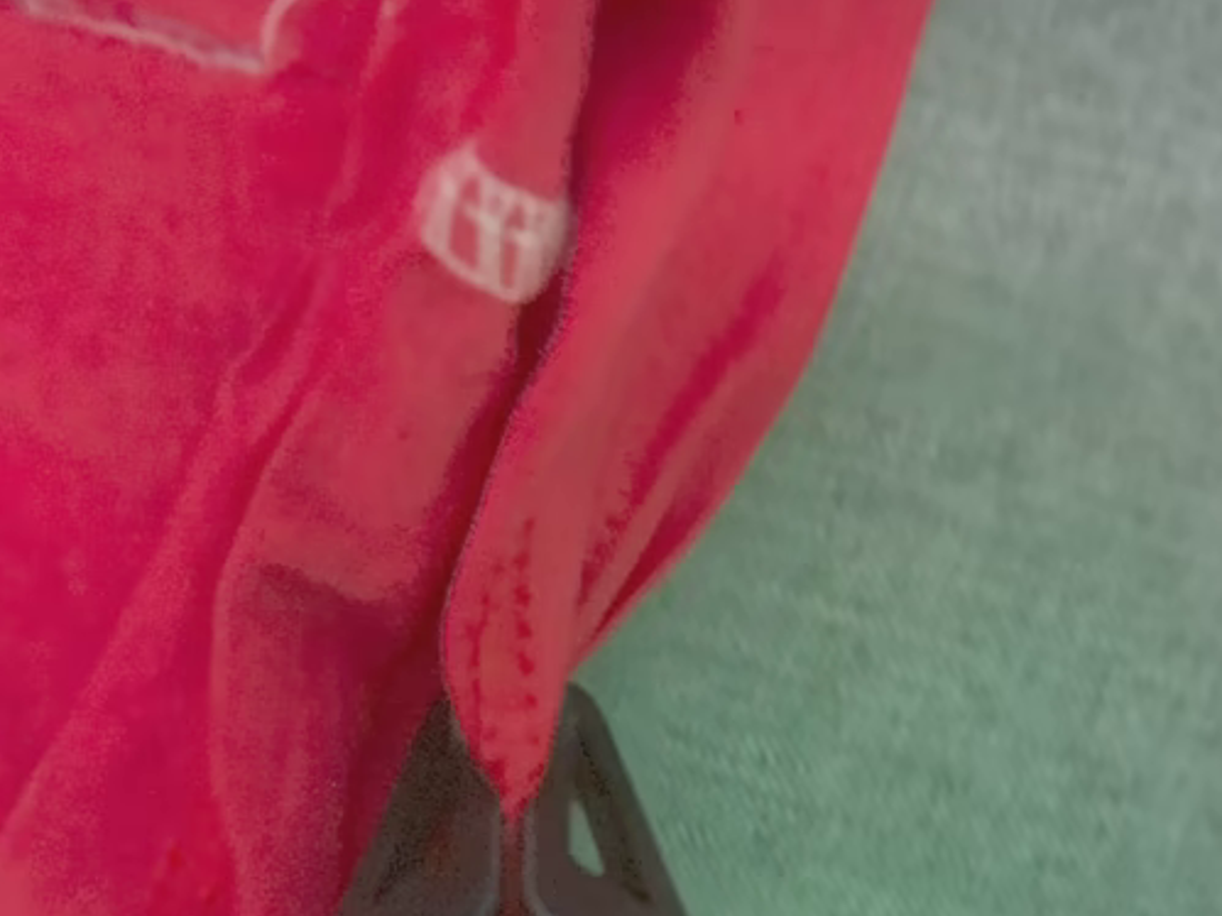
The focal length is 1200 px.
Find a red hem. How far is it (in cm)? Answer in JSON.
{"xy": [510, 699], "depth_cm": 8.5}
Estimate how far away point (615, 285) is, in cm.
8.5
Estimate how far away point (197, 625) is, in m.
0.096
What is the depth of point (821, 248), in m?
0.093
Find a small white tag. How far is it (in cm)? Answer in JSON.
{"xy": [488, 226], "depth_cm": 8.3}
